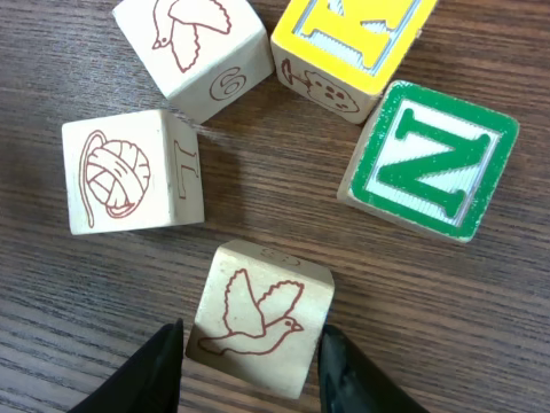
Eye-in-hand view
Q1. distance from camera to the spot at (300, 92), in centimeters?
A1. Around 11 cm.

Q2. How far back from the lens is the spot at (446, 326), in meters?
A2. Around 0.11 m.

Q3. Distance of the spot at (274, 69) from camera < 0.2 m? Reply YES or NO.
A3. YES.

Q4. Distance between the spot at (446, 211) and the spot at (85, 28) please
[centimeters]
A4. Around 13 cm.

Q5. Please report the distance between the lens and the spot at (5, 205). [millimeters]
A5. Around 128 mm.

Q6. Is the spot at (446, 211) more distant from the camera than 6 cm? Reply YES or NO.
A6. YES.

